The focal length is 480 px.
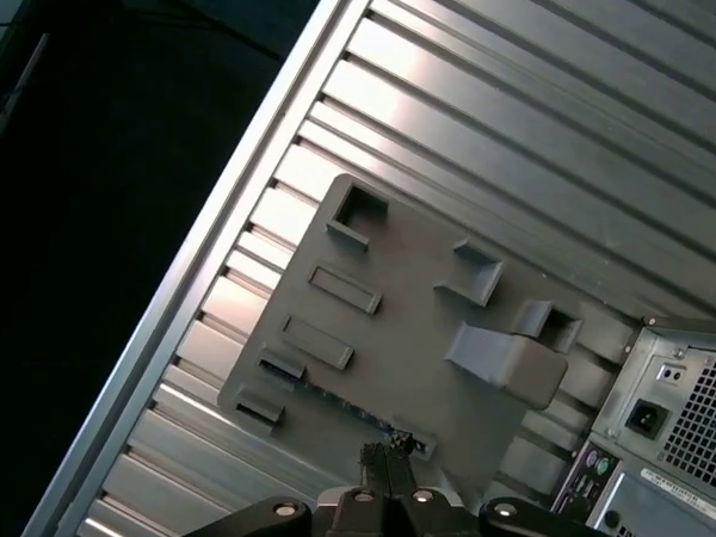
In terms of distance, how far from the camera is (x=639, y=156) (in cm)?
38.6

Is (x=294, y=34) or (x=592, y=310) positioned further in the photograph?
(x=294, y=34)

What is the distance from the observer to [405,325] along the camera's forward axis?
0.366 metres

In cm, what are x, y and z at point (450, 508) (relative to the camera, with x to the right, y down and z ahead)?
(2.2, 5.6, 10.8)

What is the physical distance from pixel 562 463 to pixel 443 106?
0.301m

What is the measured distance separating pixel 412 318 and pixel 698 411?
19.5cm

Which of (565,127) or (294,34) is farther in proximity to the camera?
(294,34)

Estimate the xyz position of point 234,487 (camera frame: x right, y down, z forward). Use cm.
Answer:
(-9.6, 17.0, 36.2)

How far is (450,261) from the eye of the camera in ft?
1.212

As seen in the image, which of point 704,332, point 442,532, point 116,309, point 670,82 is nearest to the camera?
point 442,532

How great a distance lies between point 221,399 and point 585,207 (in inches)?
12.84

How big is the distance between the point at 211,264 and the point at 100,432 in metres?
0.158

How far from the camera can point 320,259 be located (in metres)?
0.362

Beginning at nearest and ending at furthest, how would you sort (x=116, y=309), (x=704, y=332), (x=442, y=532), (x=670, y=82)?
1. (x=442, y=532)
2. (x=704, y=332)
3. (x=670, y=82)
4. (x=116, y=309)

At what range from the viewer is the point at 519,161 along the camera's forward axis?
0.383 meters

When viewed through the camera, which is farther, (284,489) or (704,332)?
(284,489)

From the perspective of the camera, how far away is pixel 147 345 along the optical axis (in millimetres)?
368

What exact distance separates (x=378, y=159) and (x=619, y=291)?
0.221 meters

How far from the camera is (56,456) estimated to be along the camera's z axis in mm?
1149

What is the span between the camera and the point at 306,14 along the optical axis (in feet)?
3.987

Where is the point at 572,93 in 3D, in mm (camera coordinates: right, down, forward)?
(175, -143, 388)

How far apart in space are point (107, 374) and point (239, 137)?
0.677m

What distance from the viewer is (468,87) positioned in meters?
0.386
